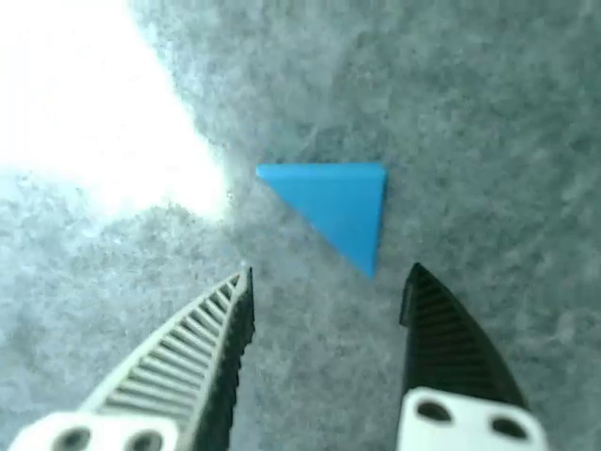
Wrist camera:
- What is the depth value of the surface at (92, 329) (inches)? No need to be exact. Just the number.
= 6
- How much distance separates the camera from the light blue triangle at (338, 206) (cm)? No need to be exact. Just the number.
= 12
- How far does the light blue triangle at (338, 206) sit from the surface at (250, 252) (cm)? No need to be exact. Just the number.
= 3
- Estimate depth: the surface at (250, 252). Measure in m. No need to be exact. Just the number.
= 0.14
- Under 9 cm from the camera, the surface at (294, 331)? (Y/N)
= N
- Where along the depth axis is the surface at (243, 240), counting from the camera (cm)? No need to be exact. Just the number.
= 14
